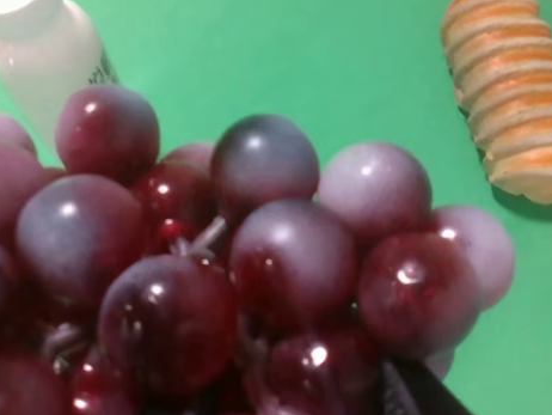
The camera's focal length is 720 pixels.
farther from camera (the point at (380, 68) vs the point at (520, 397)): The point at (380, 68)
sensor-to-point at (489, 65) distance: 40.3 cm
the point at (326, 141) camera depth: 42.7 cm
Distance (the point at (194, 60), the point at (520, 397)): 27.0 cm
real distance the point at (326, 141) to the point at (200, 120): 7.8 cm
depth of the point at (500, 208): 40.5 cm
